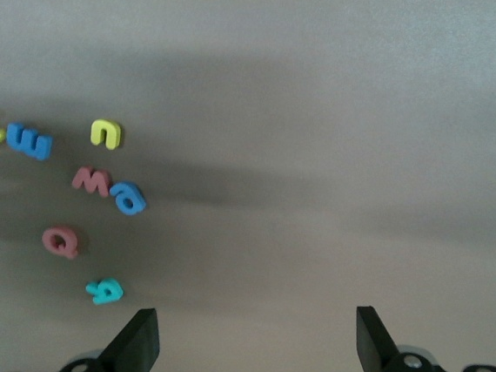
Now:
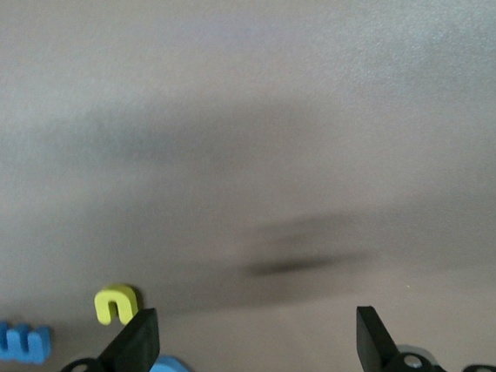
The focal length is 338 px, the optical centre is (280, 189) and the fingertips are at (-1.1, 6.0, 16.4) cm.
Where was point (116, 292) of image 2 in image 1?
[109, 123]
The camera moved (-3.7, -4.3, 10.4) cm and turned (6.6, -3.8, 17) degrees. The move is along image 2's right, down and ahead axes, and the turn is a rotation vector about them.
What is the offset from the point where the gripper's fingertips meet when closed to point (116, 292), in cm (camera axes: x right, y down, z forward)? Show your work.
Same point in image 1: (109, 123)
Lens distortion: small
Corrected for the turn = (109, 123) rotated by (-6.6, 3.8, -17) degrees = (131, 211)
Shift in y = 211 - 292 = -81 px
Pixels from centre = 211 - 189 = 22 px
Depth = (focal length × move down - pixels from centre × move ahead) / shift = (338 × (-4.3) - 22 × 10.4) / (-81) = (-1453.4 - 228.8) / (-81) = -1682.2 / (-81) = 20.8 cm
Right of the camera = (x - centre x) × depth / focal length = (116 - 280) × 20.8 / 338 = -10.1 cm
Down from the camera = (y - centre y) × depth / focal length = (292 - 189) × 20.8 / 338 = 6.3 cm
Offset = (right, down, depth) - fingertips = (-10.1, 6.3, 20.8) - (-1.1, 6.0, 16.4) = (-9.0, 0.3, 4.4) cm
Between the fingers? no
